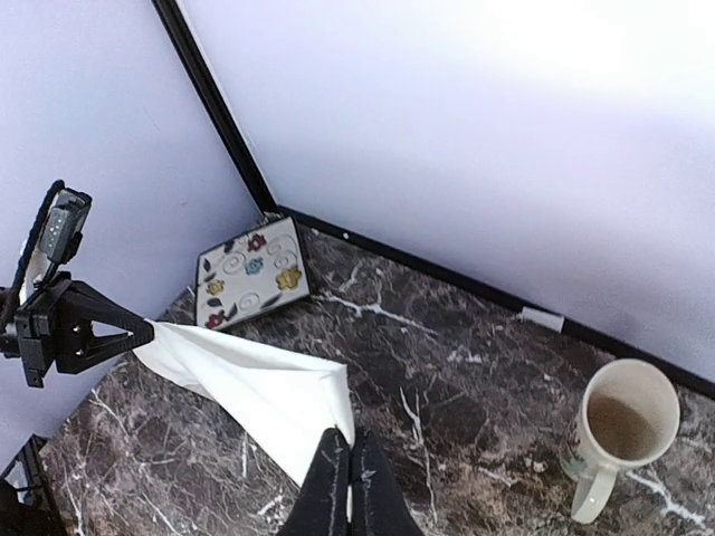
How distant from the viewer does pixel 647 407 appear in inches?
9.76

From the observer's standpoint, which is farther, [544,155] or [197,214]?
[197,214]

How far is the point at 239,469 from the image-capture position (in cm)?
43.3

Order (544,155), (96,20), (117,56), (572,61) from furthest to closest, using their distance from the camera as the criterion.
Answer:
1. (117,56)
2. (96,20)
3. (544,155)
4. (572,61)

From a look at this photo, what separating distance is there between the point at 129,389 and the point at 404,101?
0.620 metres

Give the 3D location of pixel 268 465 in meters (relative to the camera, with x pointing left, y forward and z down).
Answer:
(0.098, 0.430, 0.247)

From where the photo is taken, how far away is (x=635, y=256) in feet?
1.068

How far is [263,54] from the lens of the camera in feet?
1.597

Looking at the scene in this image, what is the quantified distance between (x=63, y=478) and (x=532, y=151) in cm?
84.5

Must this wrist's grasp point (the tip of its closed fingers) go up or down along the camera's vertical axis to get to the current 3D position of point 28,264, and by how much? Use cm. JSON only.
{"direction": "up", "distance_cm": 5.5}

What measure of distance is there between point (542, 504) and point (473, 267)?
0.333 m

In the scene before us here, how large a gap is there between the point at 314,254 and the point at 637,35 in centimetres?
56.2

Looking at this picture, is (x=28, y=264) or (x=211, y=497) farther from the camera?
(x=211, y=497)

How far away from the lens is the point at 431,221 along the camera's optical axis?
52.4 centimetres

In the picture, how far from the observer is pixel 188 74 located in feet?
1.963

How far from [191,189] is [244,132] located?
0.152m

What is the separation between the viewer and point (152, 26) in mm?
511

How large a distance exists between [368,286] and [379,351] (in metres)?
0.114

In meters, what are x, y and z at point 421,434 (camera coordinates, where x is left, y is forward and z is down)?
(-0.086, 0.409, 0.193)

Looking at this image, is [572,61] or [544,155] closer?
[572,61]

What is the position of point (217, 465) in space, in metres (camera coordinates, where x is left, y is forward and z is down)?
(0.173, 0.444, 0.262)

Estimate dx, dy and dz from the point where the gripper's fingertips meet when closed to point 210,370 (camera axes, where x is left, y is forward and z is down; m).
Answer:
(0.078, 0.108, 0.006)

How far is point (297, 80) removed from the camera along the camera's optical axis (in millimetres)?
489

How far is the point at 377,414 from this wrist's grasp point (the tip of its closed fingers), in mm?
372

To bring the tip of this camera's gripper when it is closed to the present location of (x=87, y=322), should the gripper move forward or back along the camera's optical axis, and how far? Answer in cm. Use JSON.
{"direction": "forward", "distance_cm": 16.7}

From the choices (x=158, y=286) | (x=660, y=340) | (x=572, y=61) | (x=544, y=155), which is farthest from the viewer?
(x=158, y=286)

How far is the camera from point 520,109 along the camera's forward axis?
0.315 metres
